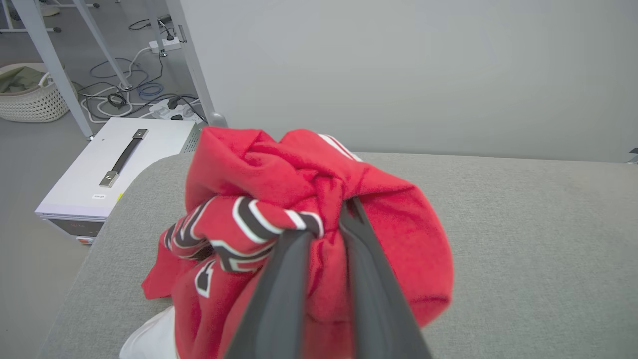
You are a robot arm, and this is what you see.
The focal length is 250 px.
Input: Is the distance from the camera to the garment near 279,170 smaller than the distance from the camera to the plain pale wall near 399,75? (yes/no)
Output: Yes
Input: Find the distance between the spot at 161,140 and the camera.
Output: Close to 65.4 centimetres.
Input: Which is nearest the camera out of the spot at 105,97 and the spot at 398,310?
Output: The nearer one is the spot at 398,310.
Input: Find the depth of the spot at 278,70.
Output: The depth is 51.8 centimetres.
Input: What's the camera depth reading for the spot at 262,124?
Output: Looks like 63.8 centimetres.
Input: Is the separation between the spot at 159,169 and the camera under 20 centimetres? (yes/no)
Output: No
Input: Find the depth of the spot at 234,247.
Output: Roughly 8.1 centimetres.
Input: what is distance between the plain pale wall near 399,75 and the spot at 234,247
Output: That's roughly 52.1 centimetres.
